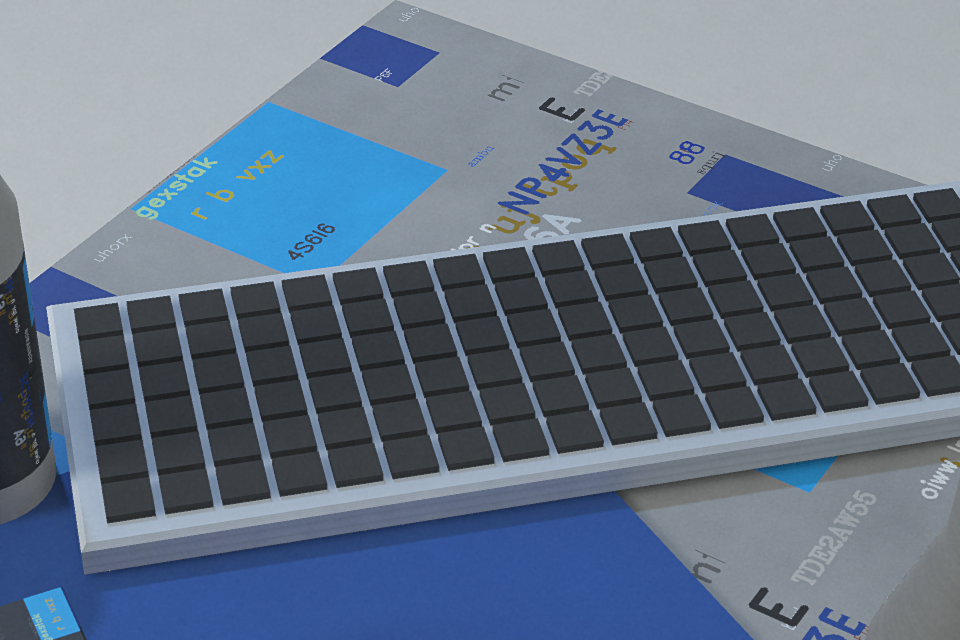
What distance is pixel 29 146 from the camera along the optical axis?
2.234 metres

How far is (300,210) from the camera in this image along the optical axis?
3.014 feet

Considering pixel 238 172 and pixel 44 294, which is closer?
pixel 44 294

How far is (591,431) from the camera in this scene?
790 millimetres

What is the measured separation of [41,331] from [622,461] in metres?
0.228

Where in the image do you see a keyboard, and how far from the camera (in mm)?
(507, 374), 813 mm

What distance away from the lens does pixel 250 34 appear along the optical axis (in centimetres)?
239.3

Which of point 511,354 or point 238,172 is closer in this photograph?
point 511,354

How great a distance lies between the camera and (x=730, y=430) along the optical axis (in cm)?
79.6

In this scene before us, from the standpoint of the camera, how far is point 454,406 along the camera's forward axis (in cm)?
80.0

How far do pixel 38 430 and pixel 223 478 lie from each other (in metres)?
0.063

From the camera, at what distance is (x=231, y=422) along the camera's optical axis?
2.606ft

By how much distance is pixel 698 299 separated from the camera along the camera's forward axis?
847 millimetres

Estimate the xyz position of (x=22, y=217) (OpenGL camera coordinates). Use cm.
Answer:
(-42.2, 9.5, -214.6)

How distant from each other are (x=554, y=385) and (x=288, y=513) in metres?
0.108

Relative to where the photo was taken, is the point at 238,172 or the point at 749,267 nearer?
the point at 749,267

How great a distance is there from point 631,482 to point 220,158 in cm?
25.3

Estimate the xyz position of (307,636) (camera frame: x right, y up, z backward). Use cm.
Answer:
(-5.5, -10.1, -73.9)
